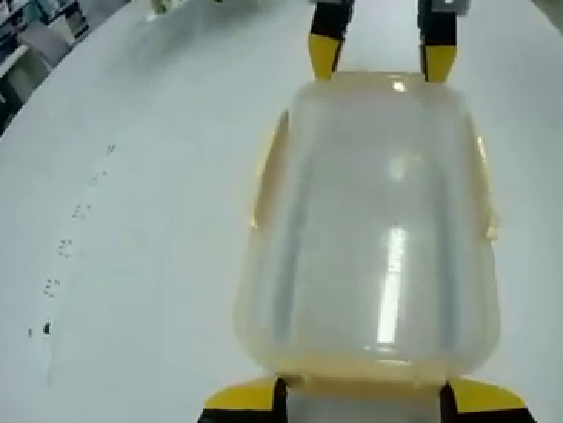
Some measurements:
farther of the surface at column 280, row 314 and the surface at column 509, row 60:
The surface at column 509, row 60
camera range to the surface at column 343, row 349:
15.1cm
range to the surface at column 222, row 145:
29.6cm
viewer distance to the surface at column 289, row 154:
22.1cm
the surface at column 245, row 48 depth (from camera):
40.2cm
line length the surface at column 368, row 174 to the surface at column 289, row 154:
5.6cm
